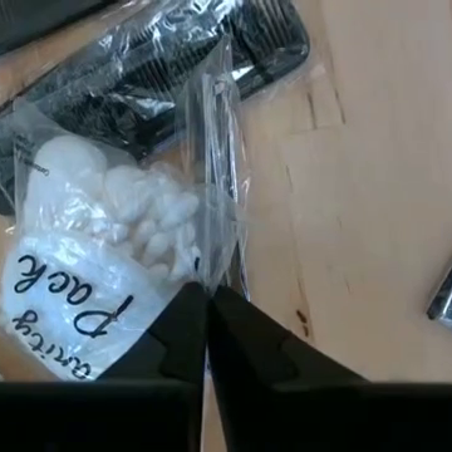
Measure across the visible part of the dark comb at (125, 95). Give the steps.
Actual span ≈ 4.8 cm
Endpoints: (95, 44), (157, 149)
Apparent span = √((157 − 95)² + (149 − 44)²) = 122 px
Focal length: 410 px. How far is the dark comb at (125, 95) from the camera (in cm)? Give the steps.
Depth = focal length × actual span / apparent span = 410 × 4.8 / 122 = 16.1 cm
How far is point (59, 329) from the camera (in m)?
0.124
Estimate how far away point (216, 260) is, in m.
0.114
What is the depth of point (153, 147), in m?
0.154
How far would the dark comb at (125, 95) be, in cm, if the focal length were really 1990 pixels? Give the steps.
Depth = focal length × actual span / apparent span = 1990 × 4.8 / 122 = 78.3 cm
